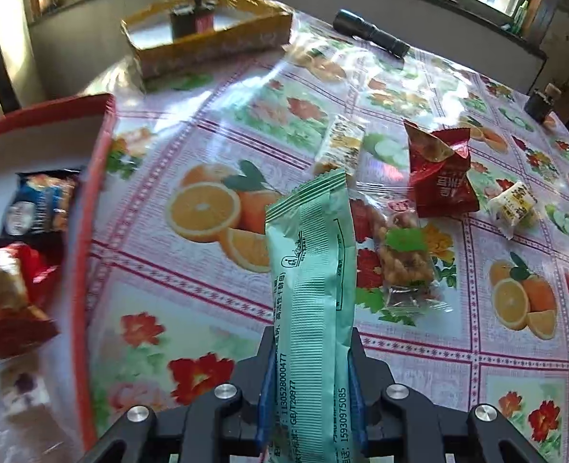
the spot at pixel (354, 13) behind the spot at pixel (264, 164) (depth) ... 69.5 cm
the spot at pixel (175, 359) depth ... 13.6 cm
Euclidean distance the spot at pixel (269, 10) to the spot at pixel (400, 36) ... 92.9 cm
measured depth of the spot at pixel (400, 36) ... 94.0 cm
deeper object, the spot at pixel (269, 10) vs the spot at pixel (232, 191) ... the spot at pixel (269, 10)
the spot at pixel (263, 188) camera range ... 20.3 cm
